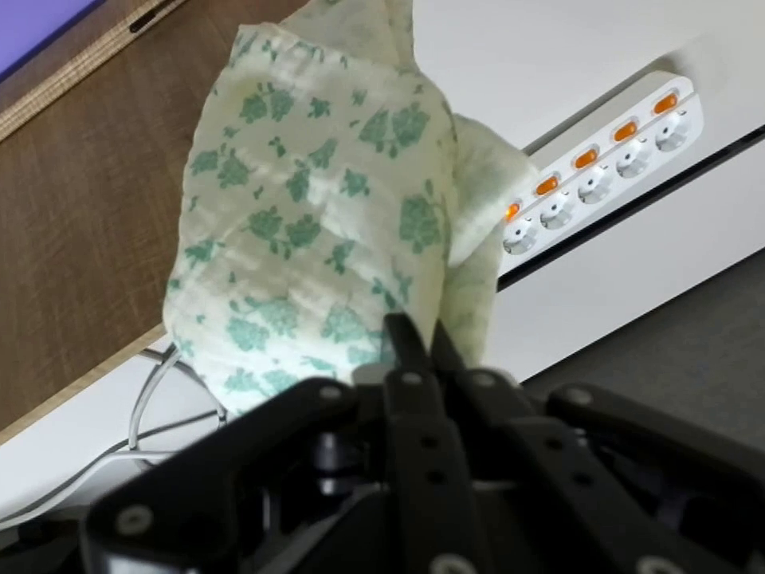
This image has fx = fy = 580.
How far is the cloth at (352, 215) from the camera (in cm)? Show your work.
Real span ≈ 10.4 cm
Endpoints: (188, 165), (499, 260)
Span in the image = √((499 - 188)² + (260 - 165)²) = 325 px
Depth = focal length · real span / span in the image = 580 · 10.4 / 325 = 18.6 cm
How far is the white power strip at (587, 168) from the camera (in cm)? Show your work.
Real span ≈ 8.6 cm
Endpoints: (563, 133), (612, 203)
Span in the image = √((612 - 563)² + (203 - 133)²) = 85 px
Depth = focal length · real span / span in the image = 580 · 8.6 / 85 = 58.7 cm
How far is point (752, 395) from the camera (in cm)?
64.3
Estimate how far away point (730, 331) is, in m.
0.690
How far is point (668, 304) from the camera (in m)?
0.737
